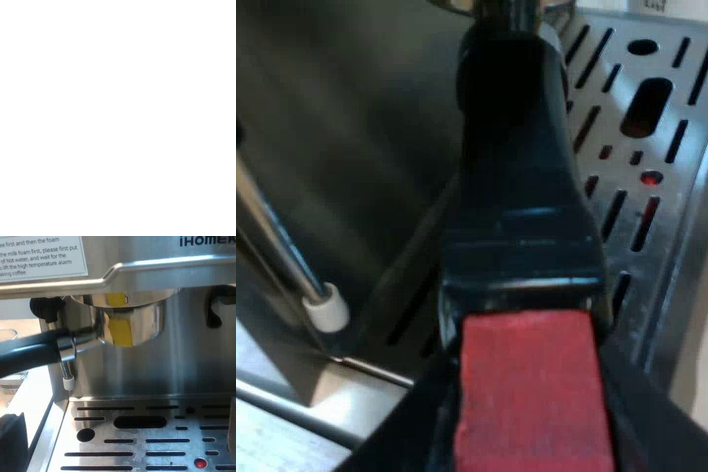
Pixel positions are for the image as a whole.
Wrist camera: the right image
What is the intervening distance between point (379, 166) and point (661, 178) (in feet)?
0.453

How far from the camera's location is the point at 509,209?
4.14 inches

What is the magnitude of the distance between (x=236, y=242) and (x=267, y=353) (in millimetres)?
46

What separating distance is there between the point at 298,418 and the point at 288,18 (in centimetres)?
14.3

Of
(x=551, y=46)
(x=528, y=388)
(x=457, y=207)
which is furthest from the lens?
(x=551, y=46)

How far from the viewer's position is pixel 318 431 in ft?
0.743

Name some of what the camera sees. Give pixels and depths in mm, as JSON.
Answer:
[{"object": "stainless slotted drip tray", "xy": [674, 157], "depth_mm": 300}]

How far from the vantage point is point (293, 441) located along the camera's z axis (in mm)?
224

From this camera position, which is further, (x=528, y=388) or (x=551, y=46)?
(x=551, y=46)

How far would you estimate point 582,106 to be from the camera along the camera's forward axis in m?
0.336

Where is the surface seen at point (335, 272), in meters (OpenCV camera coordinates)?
(-0.051, 0.014, 0.229)

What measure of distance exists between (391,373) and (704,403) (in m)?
0.141

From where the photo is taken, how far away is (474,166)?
0.115 meters

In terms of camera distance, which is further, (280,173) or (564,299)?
(280,173)

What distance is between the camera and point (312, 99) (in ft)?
0.661

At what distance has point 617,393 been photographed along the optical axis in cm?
9.0

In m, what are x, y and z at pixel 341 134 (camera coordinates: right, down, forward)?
(-0.047, -0.037, 0.219)

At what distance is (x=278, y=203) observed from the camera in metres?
0.193
